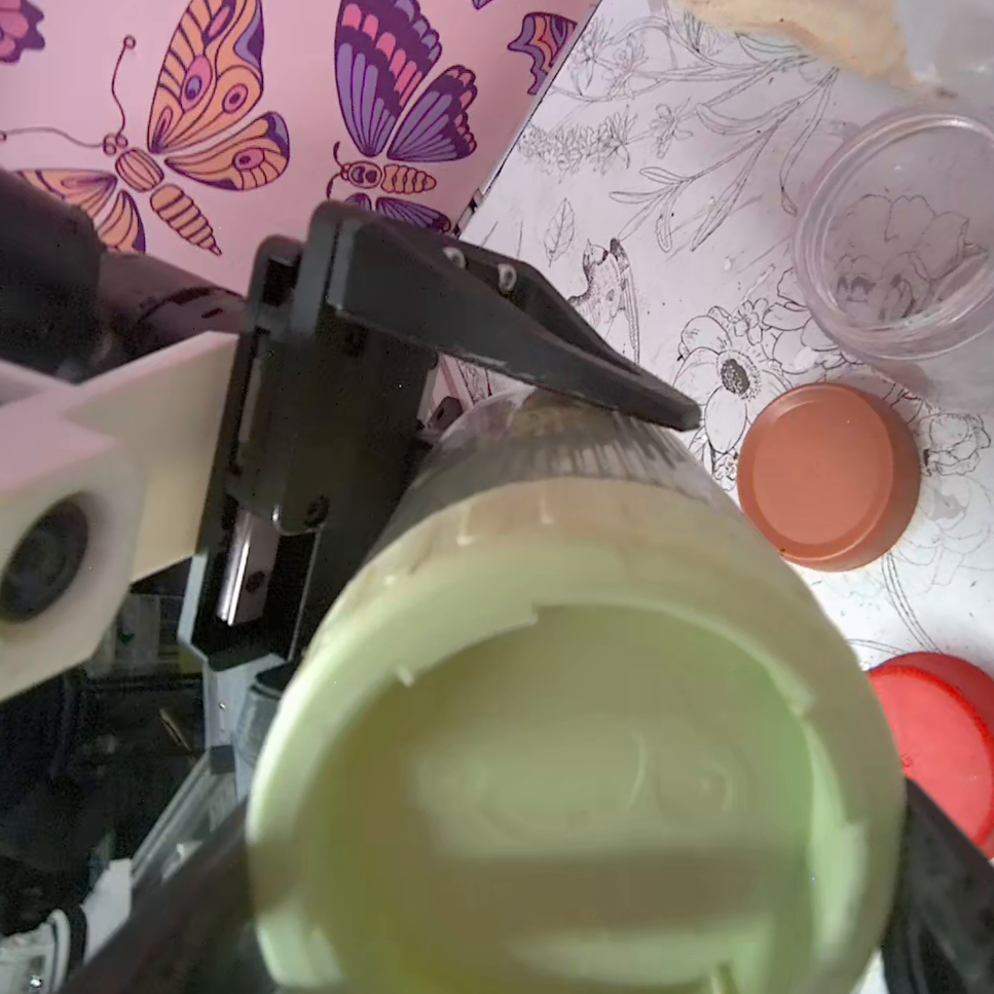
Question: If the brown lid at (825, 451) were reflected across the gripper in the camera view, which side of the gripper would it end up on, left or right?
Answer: Left

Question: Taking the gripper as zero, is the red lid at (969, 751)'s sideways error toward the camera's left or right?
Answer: Right

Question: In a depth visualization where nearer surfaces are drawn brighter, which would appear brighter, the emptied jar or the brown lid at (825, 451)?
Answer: The emptied jar

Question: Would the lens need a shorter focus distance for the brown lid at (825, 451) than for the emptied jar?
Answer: No

